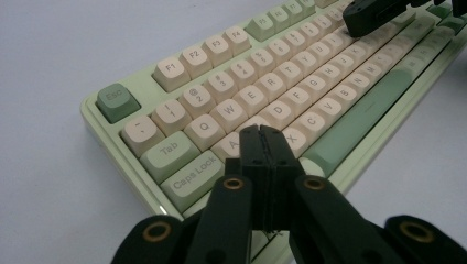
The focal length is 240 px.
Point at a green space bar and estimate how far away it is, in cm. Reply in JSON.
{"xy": [337, 141], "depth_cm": 14.1}
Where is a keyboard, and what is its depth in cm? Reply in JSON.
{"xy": [281, 74], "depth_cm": 16.6}
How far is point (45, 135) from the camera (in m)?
0.160
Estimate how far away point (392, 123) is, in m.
0.159
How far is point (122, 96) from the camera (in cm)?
13.5
